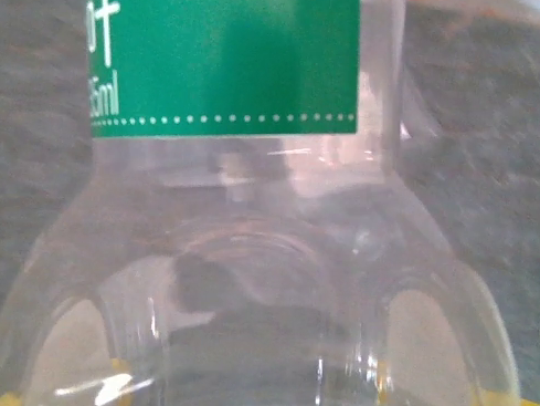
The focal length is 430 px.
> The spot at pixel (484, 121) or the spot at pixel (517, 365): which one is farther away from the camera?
I think the spot at pixel (484, 121).
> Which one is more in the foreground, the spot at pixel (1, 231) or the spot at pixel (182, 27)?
The spot at pixel (182, 27) is the nearer one.
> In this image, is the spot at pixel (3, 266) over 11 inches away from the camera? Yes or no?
yes
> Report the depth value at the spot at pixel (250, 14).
That's 2.6 inches.
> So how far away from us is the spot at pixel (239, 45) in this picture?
It's about 2.6 inches away.
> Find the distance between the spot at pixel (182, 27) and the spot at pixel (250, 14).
Looks like 0.4 inches.
